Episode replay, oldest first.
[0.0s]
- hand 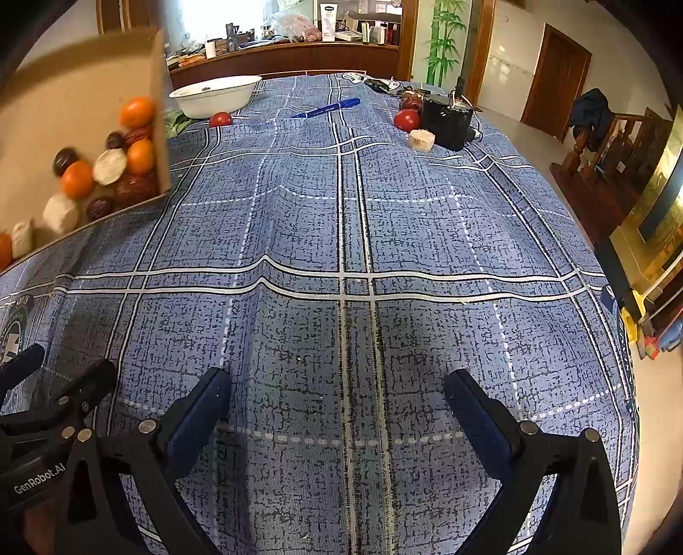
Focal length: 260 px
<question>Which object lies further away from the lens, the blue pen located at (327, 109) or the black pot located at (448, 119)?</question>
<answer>The blue pen, by depth.</answer>
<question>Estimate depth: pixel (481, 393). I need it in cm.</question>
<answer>Around 8.1 cm.</answer>
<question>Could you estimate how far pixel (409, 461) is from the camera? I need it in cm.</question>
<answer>Maybe 9.1 cm.</answer>
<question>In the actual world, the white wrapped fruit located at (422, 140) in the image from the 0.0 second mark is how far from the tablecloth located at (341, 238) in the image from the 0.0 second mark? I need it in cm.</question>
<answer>Looks like 15.6 cm.</answer>
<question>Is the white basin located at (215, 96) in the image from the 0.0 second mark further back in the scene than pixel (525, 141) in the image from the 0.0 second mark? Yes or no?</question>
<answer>No</answer>
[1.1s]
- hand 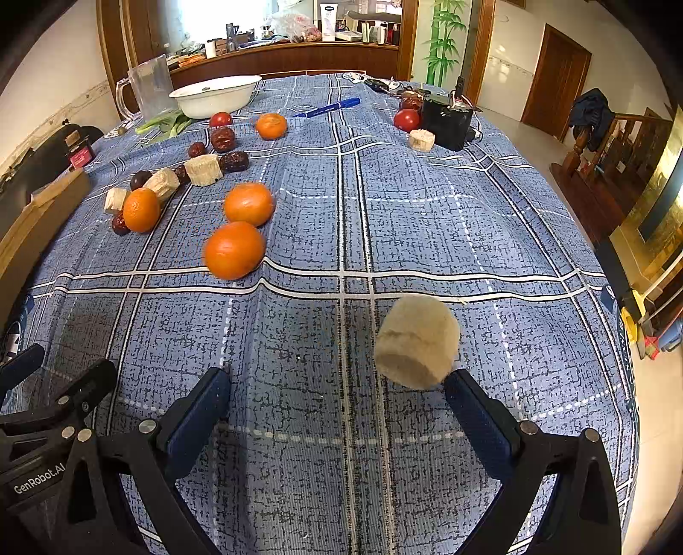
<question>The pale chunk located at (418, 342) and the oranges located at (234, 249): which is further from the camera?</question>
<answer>the oranges</answer>
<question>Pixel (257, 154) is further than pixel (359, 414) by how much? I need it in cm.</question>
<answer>Roughly 12.2 cm farther from the camera.</answer>
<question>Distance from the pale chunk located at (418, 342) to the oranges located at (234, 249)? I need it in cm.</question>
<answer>It's about 9.3 cm.</answer>
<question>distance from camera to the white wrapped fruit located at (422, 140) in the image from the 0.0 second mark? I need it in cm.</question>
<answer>That's 21.8 cm.</answer>
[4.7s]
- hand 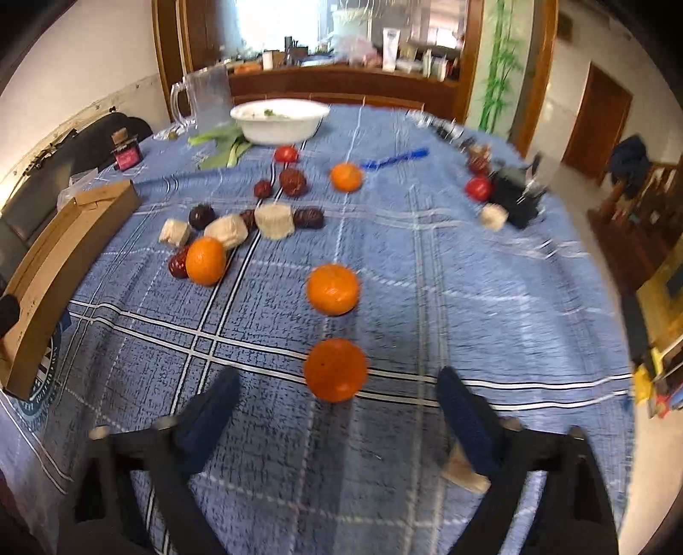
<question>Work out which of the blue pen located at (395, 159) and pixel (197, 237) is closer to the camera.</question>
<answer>The nearer one is pixel (197, 237).</answer>
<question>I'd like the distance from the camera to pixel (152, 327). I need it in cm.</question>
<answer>Roughly 16.2 cm from the viewpoint.</answer>
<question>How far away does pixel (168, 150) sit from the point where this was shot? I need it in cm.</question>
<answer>The camera is 38.6 cm from pixel (168, 150).</answer>
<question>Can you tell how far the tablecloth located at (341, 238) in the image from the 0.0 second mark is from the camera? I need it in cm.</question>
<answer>Depth: 15.9 cm.</answer>
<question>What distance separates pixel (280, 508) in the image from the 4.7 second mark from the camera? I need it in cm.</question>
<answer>It's 9.9 cm away.</answer>
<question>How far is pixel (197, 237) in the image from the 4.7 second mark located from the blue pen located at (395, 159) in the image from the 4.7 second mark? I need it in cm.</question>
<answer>My estimate is 25.7 cm.</answer>
